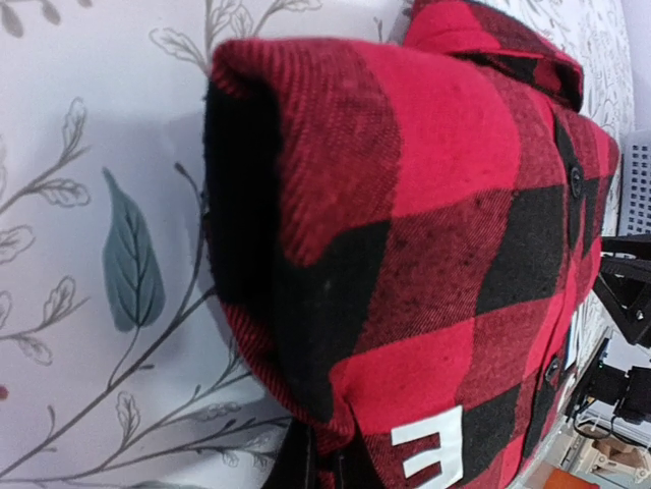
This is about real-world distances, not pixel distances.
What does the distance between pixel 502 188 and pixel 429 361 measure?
46 millimetres

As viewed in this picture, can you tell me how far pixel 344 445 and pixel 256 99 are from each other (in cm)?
7.4

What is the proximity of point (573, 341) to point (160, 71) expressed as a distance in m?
0.218

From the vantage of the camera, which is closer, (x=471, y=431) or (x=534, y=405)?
(x=471, y=431)

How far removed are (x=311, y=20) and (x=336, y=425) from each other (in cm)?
10.1

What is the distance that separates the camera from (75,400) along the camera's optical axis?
62mm

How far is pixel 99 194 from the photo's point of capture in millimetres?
61

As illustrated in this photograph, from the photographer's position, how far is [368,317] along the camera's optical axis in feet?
0.227

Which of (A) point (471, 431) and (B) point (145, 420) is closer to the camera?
(B) point (145, 420)

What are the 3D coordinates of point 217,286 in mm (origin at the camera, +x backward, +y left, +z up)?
(-72, 23, -10)

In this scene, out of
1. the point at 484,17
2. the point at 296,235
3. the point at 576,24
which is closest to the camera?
the point at 296,235

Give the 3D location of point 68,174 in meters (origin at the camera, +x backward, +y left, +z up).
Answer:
(-0.056, 0.051, 0.013)

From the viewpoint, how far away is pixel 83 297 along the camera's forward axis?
6.2 cm

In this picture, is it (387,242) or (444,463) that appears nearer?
(387,242)

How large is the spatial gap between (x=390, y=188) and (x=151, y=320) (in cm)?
5.9

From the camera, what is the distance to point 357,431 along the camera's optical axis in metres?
0.075

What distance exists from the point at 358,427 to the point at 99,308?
67 mm

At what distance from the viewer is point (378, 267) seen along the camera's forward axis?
6.5 centimetres

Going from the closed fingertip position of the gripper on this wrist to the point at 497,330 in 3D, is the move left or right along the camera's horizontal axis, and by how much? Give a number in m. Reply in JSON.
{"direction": "right", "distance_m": 0.051}

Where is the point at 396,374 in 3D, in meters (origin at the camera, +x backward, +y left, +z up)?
(-0.078, -0.018, -0.032)

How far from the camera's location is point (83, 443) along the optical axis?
0.209 ft

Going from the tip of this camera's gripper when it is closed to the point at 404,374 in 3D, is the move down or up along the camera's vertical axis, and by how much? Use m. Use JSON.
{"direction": "up", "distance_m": 0.019}

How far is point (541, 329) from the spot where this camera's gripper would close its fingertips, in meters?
0.082

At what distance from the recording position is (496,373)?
9.7 cm

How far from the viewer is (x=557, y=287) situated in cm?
10.4

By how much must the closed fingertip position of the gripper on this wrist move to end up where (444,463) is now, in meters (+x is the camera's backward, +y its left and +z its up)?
(-0.002, -0.041, -0.024)

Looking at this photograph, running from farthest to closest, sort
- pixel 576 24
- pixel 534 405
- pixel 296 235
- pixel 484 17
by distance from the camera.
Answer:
pixel 576 24 → pixel 534 405 → pixel 484 17 → pixel 296 235
